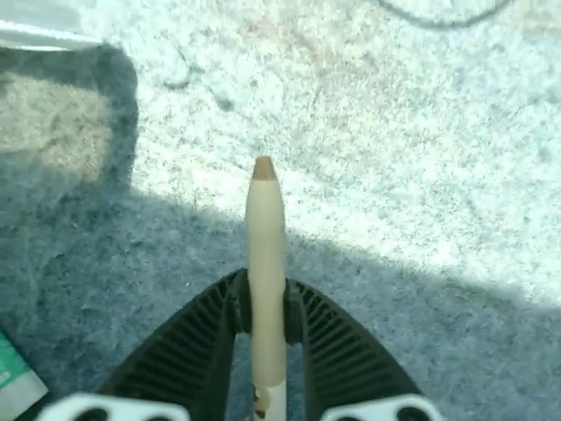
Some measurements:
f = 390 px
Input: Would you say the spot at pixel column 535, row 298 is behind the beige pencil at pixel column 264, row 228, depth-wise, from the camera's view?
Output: Yep.
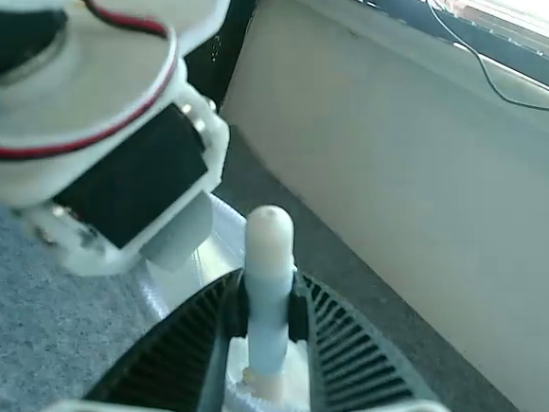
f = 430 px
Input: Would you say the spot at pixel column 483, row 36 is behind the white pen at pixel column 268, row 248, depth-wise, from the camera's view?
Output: Yep.
